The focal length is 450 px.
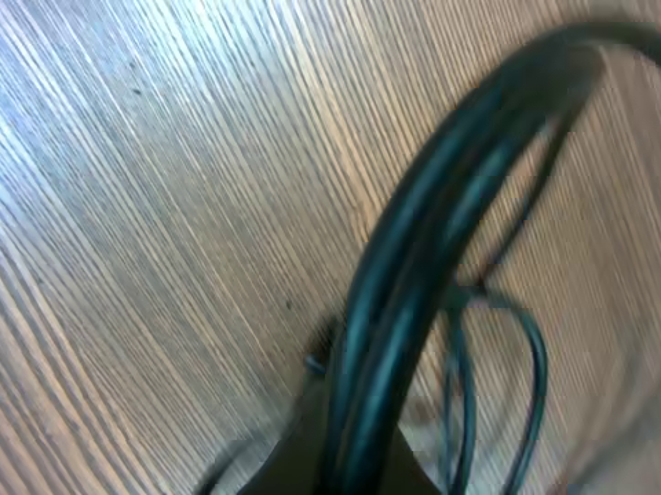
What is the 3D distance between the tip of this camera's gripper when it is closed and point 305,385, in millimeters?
105

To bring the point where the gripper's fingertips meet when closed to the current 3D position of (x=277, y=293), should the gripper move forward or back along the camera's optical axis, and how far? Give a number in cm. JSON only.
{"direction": "forward", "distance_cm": 9.2}

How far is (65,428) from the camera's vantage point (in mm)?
186

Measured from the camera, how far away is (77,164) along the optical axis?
0.168m

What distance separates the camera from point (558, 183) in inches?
7.71

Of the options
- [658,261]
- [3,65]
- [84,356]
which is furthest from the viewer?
[658,261]

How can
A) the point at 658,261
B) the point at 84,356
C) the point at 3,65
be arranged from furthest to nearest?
the point at 658,261 > the point at 84,356 > the point at 3,65

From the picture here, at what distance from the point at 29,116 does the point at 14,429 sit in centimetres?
12.4

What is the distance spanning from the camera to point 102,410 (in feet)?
0.612

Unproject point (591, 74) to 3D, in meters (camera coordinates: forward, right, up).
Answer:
(0.189, 0.114, 0.076)

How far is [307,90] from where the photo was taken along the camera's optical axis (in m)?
0.175

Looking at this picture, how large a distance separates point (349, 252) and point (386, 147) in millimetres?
46

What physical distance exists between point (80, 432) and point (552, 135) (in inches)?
9.33

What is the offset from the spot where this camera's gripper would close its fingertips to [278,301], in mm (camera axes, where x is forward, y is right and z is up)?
(93, -24, 11)

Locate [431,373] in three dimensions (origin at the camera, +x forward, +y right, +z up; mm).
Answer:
(204, 47, -58)

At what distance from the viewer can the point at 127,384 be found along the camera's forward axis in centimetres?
18.6

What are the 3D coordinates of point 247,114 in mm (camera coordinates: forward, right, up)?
(173, -32, 51)

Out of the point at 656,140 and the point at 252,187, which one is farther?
the point at 656,140

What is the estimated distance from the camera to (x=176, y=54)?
0.545 feet

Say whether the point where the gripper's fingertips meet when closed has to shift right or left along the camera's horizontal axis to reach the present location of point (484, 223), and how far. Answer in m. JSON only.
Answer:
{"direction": "right", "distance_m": 0.065}

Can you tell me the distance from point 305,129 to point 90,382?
13.4 cm

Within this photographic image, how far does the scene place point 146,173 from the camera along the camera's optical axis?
172 millimetres

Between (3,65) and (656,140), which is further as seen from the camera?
(656,140)

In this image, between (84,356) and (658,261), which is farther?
(658,261)

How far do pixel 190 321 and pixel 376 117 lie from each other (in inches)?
4.41

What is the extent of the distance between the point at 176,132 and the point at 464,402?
0.173m

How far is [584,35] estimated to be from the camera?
0.186 metres
